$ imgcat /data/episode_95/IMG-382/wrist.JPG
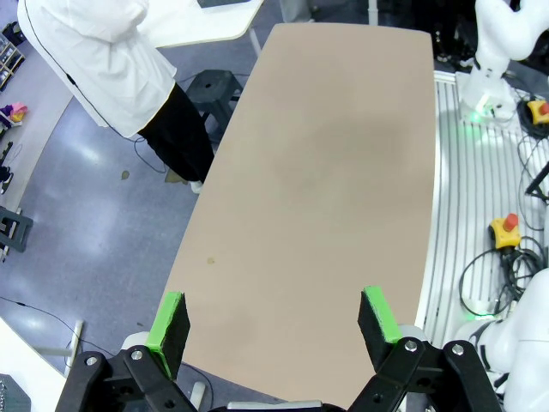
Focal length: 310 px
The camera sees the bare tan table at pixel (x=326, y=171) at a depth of 0.775 metres.
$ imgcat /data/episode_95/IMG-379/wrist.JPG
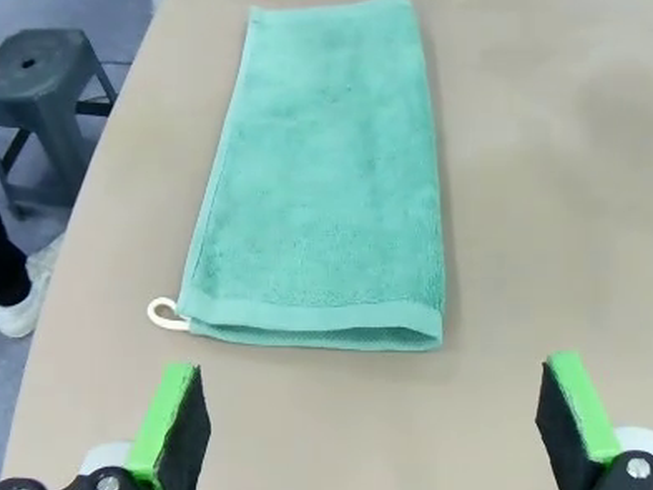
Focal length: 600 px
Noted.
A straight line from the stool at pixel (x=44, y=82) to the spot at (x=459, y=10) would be 1.024 metres long.
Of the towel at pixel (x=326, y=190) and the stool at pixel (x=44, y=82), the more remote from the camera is the stool.
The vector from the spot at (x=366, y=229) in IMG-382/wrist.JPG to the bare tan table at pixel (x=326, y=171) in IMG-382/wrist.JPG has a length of 0.184 metres.
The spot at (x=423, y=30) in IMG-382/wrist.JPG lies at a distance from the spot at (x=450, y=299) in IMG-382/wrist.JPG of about 2.023 metres.
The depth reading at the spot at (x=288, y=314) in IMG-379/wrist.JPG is 0.379 metres.
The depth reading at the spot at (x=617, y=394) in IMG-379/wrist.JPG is 0.354 metres.
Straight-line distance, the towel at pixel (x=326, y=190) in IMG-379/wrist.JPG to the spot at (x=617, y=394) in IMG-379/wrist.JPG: 0.253 metres.
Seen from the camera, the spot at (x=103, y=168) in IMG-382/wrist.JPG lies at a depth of 2.281 metres.
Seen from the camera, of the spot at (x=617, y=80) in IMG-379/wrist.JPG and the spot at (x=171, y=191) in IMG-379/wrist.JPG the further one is the spot at (x=617, y=80) in IMG-379/wrist.JPG.
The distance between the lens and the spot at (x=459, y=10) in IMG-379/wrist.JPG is 0.589 metres.
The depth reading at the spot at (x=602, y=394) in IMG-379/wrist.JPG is 0.355 metres.
